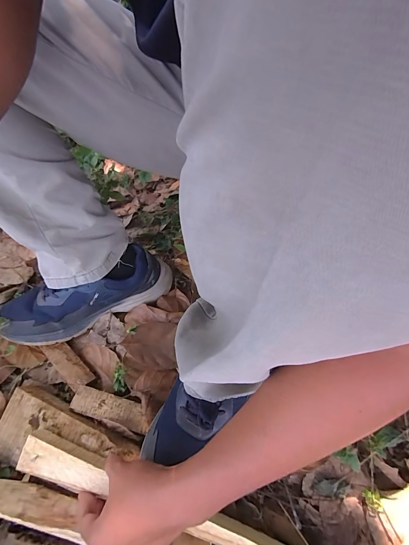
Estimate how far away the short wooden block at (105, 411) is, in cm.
40.6
